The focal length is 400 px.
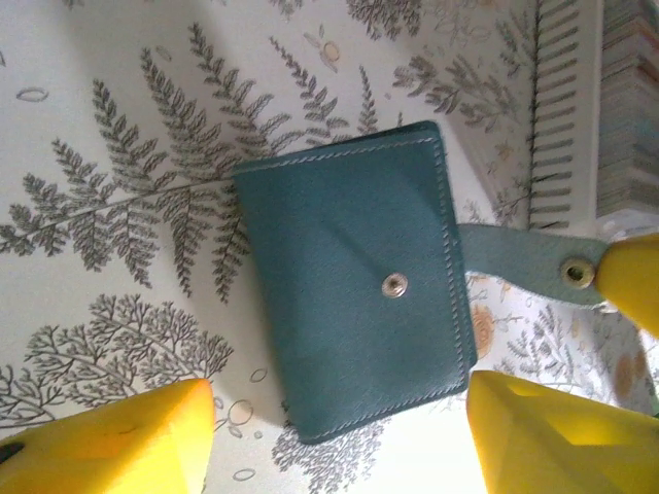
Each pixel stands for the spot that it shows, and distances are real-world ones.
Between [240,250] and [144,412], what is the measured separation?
7.3 cm

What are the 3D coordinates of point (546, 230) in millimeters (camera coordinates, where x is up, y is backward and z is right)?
(11, -241, 129)

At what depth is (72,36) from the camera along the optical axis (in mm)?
112

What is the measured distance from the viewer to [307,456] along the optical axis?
0.515 feet

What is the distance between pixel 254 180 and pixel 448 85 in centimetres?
13.2

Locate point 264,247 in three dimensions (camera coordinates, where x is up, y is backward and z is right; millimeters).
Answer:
(0, -132, -23)

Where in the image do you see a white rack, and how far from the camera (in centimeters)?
(596, 103), 21.9 centimeters

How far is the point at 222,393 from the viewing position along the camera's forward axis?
13.7 centimetres

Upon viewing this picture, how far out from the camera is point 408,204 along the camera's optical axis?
5.53 inches

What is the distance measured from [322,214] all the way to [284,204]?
13 mm

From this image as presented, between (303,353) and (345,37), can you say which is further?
(345,37)

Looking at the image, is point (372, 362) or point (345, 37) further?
point (345, 37)

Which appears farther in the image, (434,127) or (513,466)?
(434,127)

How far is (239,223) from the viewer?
141 millimetres

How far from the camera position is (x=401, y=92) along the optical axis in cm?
18.7

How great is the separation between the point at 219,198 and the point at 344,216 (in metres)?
0.043

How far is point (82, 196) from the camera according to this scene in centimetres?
11.3

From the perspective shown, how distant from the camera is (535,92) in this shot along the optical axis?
259mm

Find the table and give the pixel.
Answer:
(103,124)
